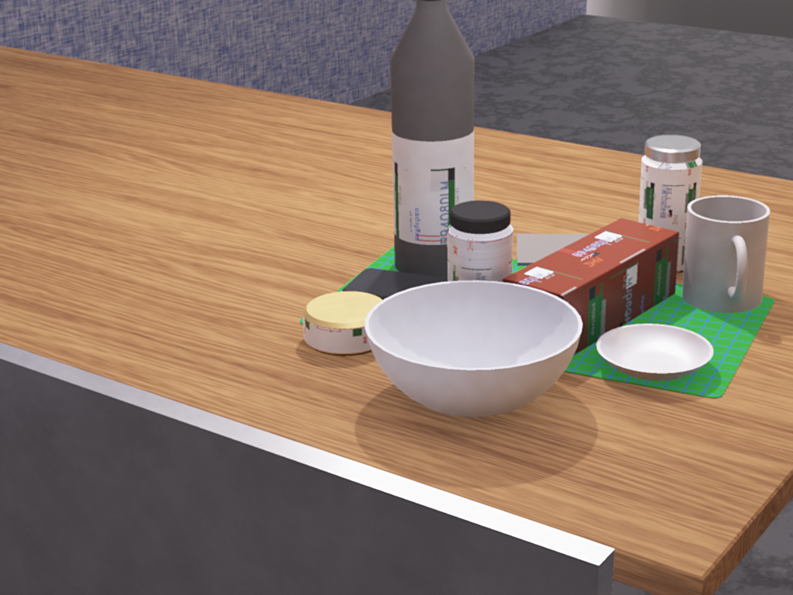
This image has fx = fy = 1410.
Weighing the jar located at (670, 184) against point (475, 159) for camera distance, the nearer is the jar located at (670, 184).
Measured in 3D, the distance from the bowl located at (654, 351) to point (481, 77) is 4.09 metres.
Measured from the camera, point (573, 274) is 1.35 metres away.
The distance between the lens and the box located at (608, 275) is 1.36 metres.
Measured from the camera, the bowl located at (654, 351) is 1.34 metres away.
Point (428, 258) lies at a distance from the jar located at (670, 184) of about 0.27 metres.
